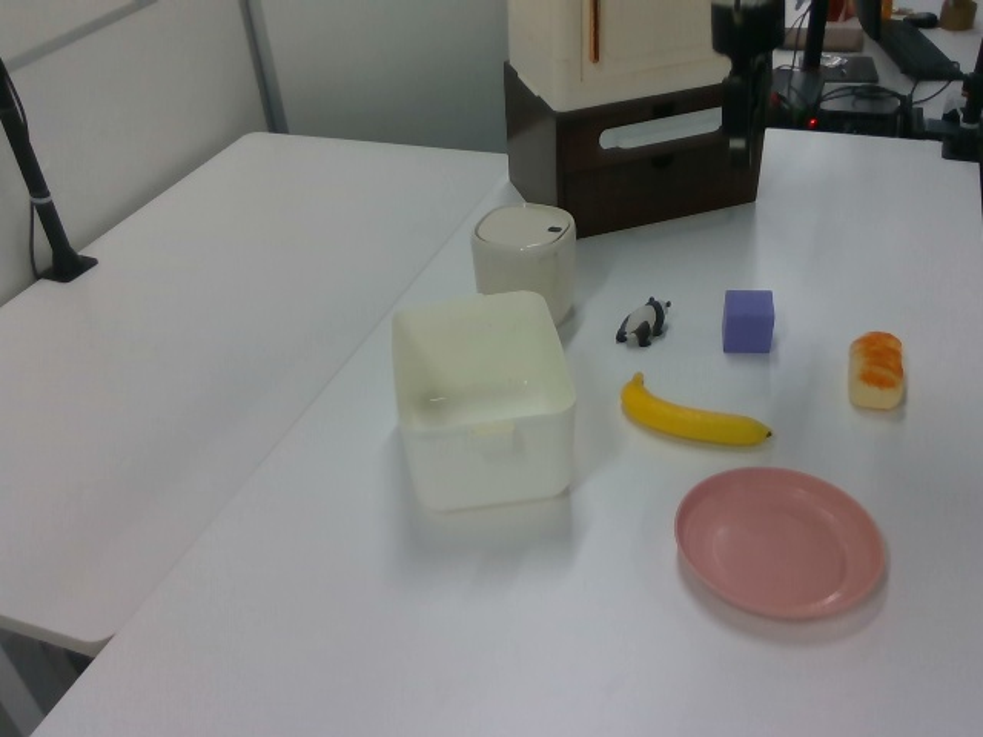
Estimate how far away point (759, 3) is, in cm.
93.9
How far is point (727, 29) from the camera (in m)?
0.957
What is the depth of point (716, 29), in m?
0.969
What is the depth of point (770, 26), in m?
0.949
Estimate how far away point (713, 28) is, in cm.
97.5
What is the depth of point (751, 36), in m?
0.950
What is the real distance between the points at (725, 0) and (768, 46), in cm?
6.7
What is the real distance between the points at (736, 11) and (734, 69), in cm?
5.7
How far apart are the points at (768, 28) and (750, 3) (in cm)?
3.2
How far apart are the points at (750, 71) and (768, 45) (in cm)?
3.0
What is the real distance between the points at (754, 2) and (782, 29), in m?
0.048
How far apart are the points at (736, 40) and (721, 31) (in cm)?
1.9
